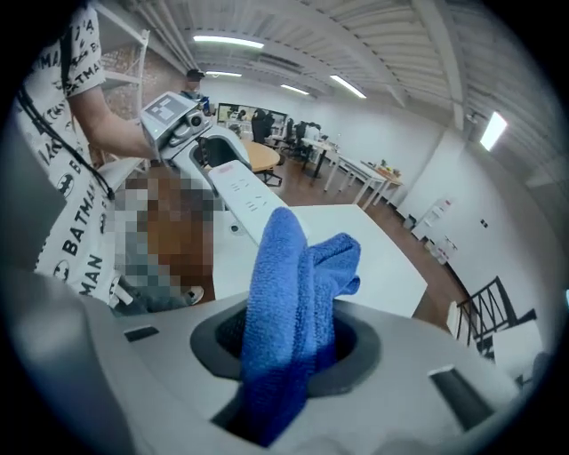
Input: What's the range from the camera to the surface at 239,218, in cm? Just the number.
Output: 11.4
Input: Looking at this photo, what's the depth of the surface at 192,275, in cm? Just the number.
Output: 85.0
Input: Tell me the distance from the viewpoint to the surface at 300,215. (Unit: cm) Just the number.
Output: 54.0
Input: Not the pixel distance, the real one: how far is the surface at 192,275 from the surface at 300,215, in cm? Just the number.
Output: 91.7
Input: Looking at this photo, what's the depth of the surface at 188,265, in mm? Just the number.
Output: 894
